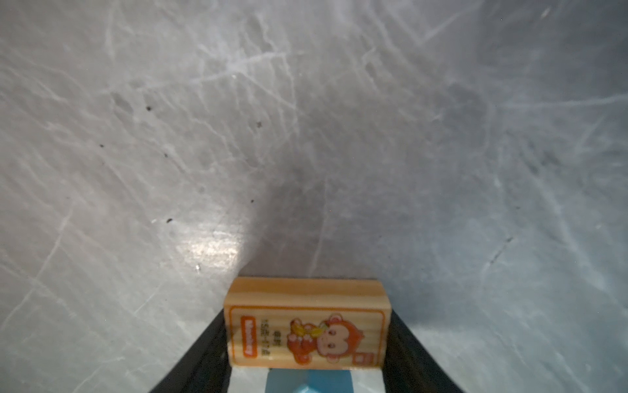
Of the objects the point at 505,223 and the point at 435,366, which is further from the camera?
the point at 505,223

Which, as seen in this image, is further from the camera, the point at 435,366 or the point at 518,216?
the point at 518,216

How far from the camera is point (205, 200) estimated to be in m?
0.084

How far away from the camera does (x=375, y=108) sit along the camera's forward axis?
0.243 feet

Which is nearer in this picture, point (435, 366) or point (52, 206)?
point (435, 366)

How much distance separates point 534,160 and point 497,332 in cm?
7.3

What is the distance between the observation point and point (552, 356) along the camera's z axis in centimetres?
10.2

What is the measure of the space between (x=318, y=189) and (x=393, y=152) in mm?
29

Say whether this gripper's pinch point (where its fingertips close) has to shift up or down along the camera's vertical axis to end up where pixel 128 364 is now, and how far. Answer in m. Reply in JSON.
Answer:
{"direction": "down", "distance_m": 0.028}

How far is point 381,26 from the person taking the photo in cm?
6.8

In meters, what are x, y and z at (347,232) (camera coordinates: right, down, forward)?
(0.016, 0.015, 0.086)

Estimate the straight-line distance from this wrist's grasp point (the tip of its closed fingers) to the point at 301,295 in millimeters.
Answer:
20

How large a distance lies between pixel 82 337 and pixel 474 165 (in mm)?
181

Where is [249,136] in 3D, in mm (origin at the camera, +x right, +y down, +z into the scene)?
(-20, -18, 77)

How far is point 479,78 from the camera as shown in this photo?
72 millimetres

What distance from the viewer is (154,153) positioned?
3.11 inches

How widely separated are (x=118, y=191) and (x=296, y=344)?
3.34 inches

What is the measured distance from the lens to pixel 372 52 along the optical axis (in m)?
0.070

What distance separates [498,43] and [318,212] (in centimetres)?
7.7

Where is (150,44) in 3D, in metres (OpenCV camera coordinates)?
(-0.050, -0.043, 0.070)

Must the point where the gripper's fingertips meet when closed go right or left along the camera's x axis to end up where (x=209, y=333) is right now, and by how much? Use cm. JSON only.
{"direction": "left", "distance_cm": 3.3}

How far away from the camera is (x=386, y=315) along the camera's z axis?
0.257 ft

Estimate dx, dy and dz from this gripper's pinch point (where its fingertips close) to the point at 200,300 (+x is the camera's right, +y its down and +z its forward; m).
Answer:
(-0.045, -0.006, 0.001)

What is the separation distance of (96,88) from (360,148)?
9.1 centimetres

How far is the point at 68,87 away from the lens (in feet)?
0.241
